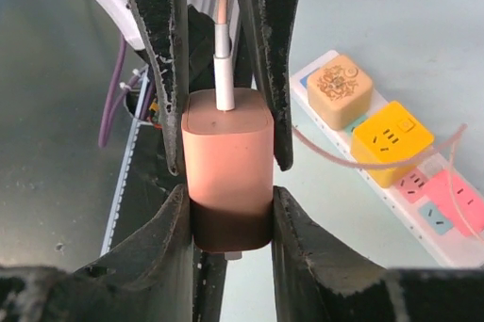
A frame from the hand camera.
Q1. How long is the plug located at 226,136 physically? I need it in millimetres. Return JSON.
A1. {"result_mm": 45}

Q2. Between the plug located at 226,136 and the tan cube located at 338,84, how far is it? I need it in millimetres. Return JSON.
A2. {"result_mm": 352}

Q3. Say which is more distant from the camera: the plug located at 226,136 or the tan cube located at 338,84. Return JSON.
A3. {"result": "tan cube"}

Q4. Camera-to-yellow cube located at 391,136 range? I need it in millimetres. Return JSON.
A4. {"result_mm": 408}

Q5. Judging by the image, how wide do you think the plug located at 226,136 is? I need it in millimetres. Return JSON.
A5. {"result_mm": 25}

